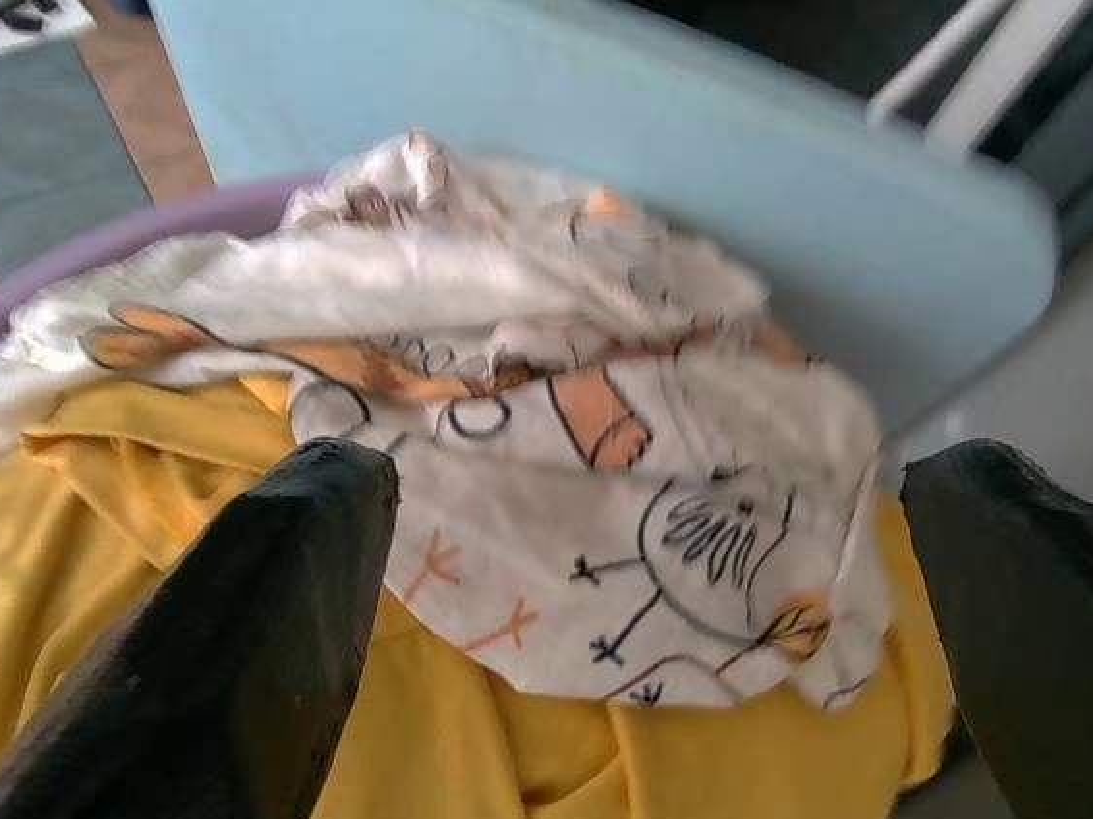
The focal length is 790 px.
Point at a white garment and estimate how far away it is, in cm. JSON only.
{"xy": [663, 555], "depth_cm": 16.6}
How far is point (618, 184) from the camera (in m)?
0.278
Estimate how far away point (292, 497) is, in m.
0.079
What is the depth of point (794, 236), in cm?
27.6
